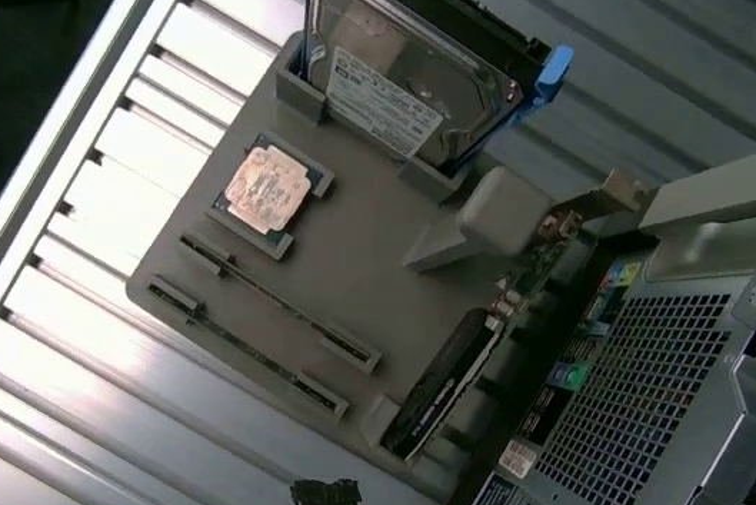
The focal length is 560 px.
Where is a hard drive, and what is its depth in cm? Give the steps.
Position in the image: (412, 65)
Opposite edges: (308, 0), (511, 121)
Size in the image = √((511 - 308)² + (121 - 0)²) = 236 px
Physical size ≈ 10.4 cm
Distance = focal length · physical size / size in the image = 560 · 10.4 / 236 = 24.7 cm
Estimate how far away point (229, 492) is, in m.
0.371
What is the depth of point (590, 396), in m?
0.301
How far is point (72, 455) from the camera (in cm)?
37.1
